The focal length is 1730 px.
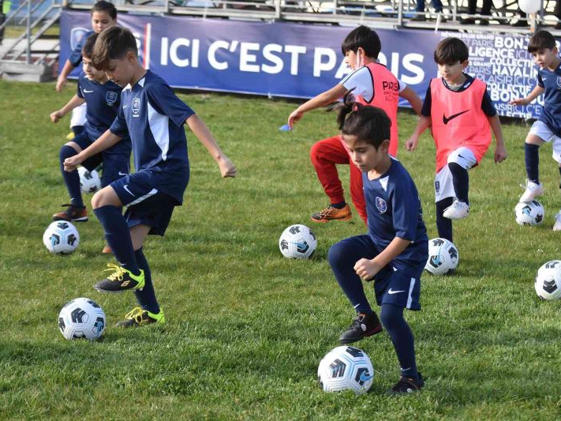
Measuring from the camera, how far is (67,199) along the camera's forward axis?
18.5 meters

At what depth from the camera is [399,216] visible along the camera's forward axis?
8.79 metres

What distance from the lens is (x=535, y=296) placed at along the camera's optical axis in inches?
491

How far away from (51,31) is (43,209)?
2851cm

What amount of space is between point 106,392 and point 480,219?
30.1 ft

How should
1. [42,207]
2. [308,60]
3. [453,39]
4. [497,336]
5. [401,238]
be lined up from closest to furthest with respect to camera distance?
[401,238], [497,336], [453,39], [42,207], [308,60]

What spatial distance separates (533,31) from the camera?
29404mm

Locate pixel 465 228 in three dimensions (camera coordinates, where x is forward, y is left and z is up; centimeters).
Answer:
(1678, -179, -18)

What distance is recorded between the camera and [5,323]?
36.6ft

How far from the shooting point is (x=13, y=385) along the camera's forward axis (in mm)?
8944

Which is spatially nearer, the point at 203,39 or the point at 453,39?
the point at 453,39

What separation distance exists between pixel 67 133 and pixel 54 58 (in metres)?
13.9

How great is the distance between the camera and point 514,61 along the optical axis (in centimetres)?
2920

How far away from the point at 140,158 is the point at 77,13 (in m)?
25.3

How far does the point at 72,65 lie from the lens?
19.2m

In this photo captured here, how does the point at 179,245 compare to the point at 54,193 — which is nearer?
the point at 179,245

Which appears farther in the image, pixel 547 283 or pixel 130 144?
pixel 130 144

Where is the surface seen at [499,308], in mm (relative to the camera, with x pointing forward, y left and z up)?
(11877, -1507, -672)

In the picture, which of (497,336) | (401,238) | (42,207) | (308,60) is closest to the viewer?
(401,238)

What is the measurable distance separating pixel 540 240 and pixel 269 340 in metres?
6.08

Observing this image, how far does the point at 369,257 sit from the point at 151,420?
194cm

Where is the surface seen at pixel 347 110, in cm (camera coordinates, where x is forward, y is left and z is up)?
(967, -38, 56)

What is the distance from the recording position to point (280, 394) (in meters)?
8.87
